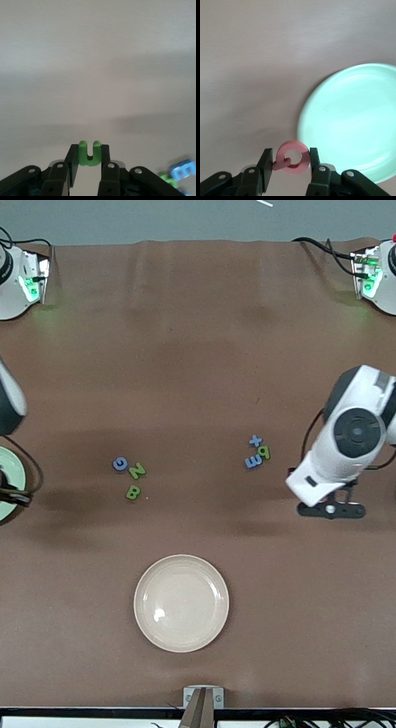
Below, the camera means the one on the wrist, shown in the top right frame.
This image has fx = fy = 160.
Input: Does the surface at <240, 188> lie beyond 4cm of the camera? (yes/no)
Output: yes
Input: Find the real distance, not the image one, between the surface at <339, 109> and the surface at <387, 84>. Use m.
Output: 0.083m
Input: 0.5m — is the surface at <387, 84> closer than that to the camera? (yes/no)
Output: yes
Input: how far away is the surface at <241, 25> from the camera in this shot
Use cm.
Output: 21.4cm
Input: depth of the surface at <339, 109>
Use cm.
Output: 24.6cm
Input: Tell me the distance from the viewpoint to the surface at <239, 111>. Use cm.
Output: 24.1cm
